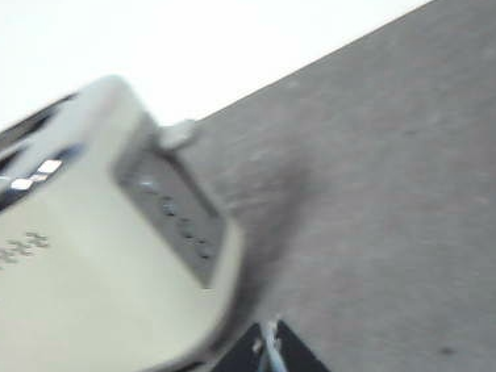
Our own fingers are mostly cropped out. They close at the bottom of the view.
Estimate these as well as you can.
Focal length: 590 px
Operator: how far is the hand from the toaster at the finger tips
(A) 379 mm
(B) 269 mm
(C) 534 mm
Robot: (B) 269 mm
